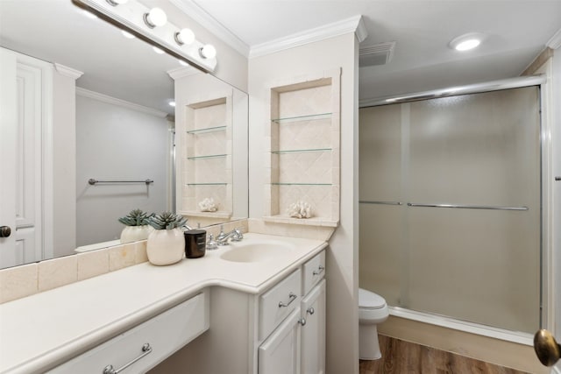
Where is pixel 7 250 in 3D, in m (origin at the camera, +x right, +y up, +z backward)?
(-0.88, -0.21, -0.82)

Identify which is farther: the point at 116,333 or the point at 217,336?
the point at 217,336

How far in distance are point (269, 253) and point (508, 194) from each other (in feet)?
7.07

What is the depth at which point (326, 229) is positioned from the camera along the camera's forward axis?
1602mm

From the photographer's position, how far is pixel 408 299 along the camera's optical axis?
249 centimetres

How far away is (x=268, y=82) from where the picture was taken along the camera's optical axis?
1809mm

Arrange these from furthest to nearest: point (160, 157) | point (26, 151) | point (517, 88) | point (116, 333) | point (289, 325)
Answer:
1. point (517, 88)
2. point (160, 157)
3. point (289, 325)
4. point (26, 151)
5. point (116, 333)

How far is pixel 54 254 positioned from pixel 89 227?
150mm

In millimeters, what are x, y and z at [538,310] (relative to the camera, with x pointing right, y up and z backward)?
(2030, -972, -1990)

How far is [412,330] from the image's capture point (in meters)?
2.17

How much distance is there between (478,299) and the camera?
2270 millimetres

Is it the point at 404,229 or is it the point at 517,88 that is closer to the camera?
the point at 517,88

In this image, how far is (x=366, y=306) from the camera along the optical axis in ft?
6.19

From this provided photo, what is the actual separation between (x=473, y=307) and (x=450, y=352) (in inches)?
20.4

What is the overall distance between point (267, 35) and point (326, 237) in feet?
4.59

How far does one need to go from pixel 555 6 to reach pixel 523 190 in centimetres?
135

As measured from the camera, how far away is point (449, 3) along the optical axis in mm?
1387

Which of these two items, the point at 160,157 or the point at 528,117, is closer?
the point at 160,157

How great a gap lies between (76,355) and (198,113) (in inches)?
50.8

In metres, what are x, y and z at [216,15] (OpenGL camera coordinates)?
(-0.38, 1.02, -1.50)

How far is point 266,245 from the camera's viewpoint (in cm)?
160

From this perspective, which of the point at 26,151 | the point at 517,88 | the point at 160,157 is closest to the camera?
the point at 26,151

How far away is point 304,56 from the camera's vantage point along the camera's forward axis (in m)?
1.70
